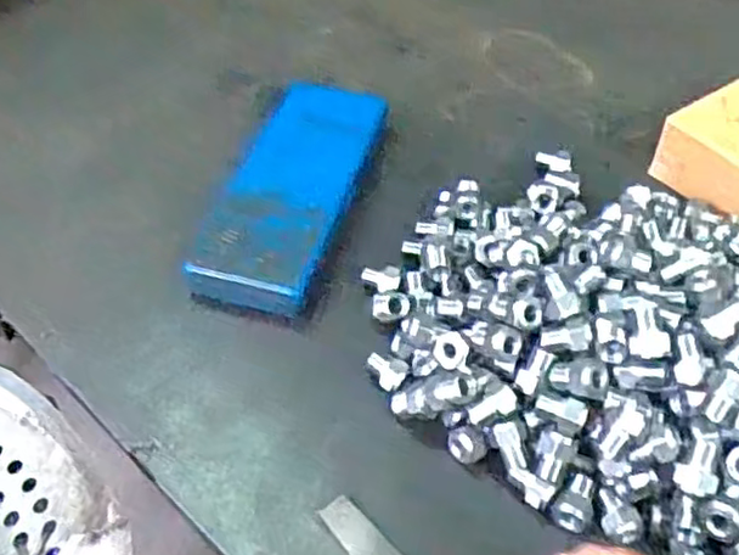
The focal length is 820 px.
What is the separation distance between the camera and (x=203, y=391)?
542 mm

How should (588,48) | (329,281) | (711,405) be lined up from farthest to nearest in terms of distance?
1. (588,48)
2. (329,281)
3. (711,405)

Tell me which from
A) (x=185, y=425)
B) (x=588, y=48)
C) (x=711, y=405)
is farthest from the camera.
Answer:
(x=588, y=48)

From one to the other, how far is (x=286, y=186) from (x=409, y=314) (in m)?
0.148

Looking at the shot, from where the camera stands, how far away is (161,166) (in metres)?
0.738

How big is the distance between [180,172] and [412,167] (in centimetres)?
21.6

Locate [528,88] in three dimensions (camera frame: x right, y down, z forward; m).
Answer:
(0.151, -0.180, 0.783)

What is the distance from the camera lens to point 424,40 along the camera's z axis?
82.2cm

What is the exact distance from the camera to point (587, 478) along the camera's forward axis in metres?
0.489

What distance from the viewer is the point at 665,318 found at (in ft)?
1.563

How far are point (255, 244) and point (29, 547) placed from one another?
0.809 feet

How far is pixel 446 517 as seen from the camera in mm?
550

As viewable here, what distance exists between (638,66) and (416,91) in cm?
24.9

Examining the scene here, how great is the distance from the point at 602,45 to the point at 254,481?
0.602m

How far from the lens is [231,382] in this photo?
54.7cm

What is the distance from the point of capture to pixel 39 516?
0.523 m

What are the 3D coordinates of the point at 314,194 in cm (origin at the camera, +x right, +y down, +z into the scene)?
(-4.3, -6.4, 62.8)

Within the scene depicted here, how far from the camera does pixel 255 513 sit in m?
0.480

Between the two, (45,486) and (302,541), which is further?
(45,486)

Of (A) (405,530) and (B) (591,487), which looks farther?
(A) (405,530)

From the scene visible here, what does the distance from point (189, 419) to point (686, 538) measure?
0.304 metres

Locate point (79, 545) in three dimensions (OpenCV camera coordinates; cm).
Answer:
(-17.9, 16.5, 50.1)

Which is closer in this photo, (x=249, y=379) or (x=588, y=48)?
(x=249, y=379)
